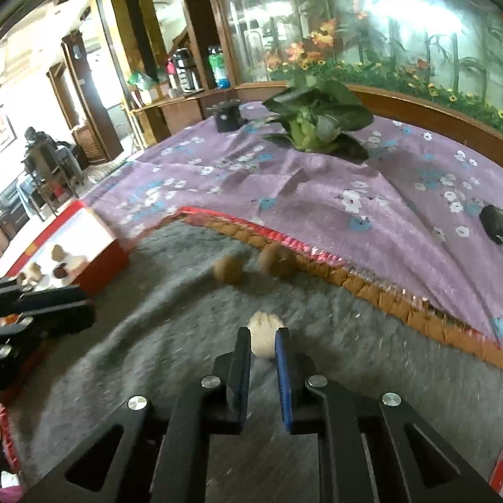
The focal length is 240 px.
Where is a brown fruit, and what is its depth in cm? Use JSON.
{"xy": [228, 267], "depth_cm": 17.2}
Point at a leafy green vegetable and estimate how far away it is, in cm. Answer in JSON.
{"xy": [314, 109], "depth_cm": 24.9}
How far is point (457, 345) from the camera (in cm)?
11.4
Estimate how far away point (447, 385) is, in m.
0.10
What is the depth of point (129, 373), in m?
0.15
